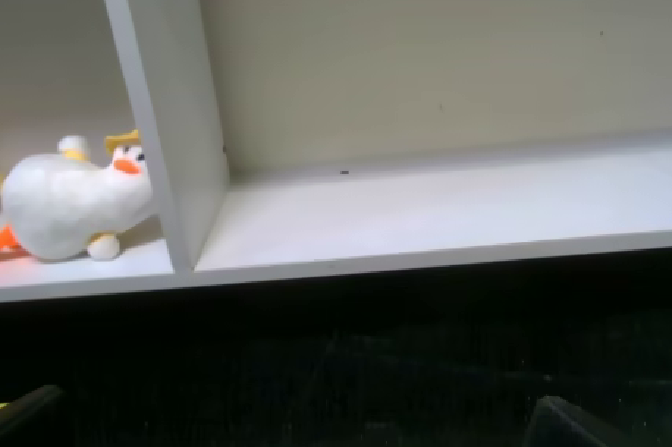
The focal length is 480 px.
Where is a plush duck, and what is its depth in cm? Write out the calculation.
Pixel: (75, 202)
Endpoints: (41, 154), (50, 260)
Apparent size = √((50 - 41)² + (260 - 154)²) = 106 px
Physical size ≈ 7.5 cm
Distance from the camera = focal length · physical size / apparent size = 480 · 7.5 / 106 = 34.0 cm
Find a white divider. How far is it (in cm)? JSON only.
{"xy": [153, 10], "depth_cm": 27.9}
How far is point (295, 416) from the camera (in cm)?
31.2
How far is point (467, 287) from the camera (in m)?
0.42
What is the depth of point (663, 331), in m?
0.34
